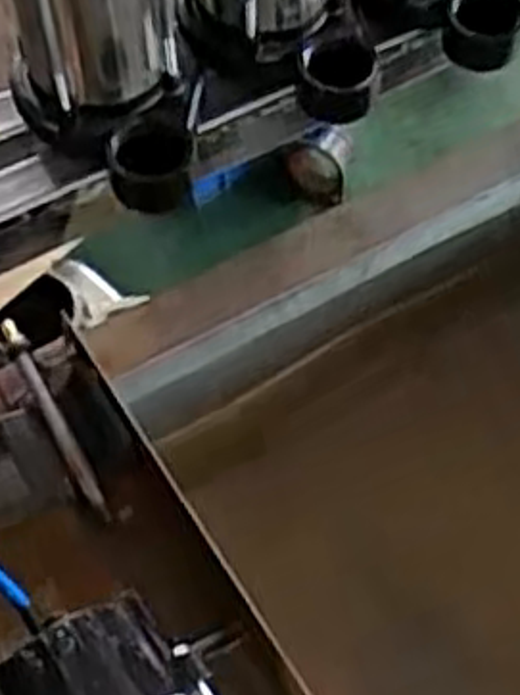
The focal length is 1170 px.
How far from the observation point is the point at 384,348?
88.3cm

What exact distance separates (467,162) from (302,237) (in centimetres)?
13.7

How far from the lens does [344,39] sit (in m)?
0.801

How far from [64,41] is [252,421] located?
310 mm

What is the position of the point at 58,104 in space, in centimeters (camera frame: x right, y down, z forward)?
(-12.9, -15.7, 77.1)

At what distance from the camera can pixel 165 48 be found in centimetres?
76.8

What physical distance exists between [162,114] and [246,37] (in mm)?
80

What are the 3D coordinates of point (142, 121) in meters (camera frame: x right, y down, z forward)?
(-0.075, -0.146, 0.766)

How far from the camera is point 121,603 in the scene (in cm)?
55.2

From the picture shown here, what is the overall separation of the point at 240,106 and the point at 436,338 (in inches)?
8.96

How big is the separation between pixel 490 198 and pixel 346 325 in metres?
0.134

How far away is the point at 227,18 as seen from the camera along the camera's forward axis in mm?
836

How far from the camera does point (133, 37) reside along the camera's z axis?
0.750 m

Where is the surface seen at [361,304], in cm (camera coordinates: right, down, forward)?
(7.2, -3.0, 81.7)

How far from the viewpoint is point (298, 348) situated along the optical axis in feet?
2.638

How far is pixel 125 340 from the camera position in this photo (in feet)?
2.370

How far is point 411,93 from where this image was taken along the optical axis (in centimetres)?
200.4
